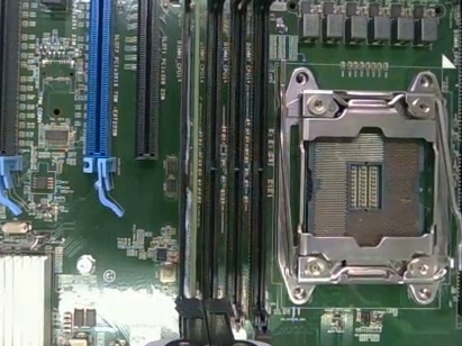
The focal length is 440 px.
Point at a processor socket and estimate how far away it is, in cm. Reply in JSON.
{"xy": [368, 210], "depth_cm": 19.5}
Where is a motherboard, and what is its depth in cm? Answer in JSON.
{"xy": [123, 96], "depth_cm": 19.5}
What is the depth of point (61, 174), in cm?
19.4
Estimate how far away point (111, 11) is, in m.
0.192
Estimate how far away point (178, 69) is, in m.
0.197
